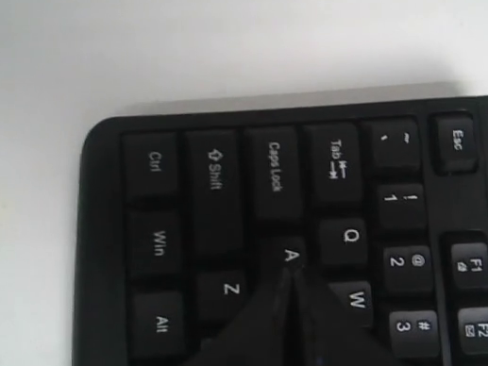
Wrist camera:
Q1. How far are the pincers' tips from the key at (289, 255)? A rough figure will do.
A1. approximately 3 cm

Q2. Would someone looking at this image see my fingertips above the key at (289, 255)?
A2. no

